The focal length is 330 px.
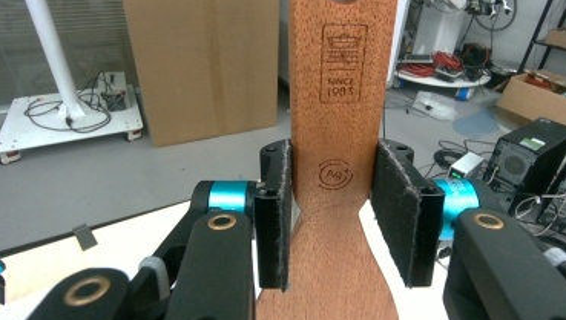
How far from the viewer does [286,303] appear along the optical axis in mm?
106

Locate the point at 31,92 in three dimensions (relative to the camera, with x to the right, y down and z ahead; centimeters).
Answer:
(-158.8, -42.8, 216.7)

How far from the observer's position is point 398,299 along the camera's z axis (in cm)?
42.3

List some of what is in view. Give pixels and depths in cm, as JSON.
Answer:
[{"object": "spatula", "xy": [345, 126], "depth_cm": 9.0}]

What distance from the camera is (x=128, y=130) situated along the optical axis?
185.6 centimetres

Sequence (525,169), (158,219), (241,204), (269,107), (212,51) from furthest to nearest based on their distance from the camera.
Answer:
(269,107) > (212,51) > (525,169) > (158,219) > (241,204)

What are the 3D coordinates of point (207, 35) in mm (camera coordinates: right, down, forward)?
(-368, -613, 1651)

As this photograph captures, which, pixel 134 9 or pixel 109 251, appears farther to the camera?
pixel 134 9

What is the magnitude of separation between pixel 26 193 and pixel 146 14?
96.0 cm

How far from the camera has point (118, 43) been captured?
7.273 ft

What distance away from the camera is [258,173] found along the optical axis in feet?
5.568

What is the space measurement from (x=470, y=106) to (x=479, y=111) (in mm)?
82

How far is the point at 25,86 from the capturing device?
7.008ft

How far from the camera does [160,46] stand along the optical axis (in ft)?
5.234

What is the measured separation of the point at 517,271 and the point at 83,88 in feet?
8.571

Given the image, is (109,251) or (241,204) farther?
(109,251)

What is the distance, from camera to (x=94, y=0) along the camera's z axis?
2.037 metres

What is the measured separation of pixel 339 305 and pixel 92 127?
2056mm
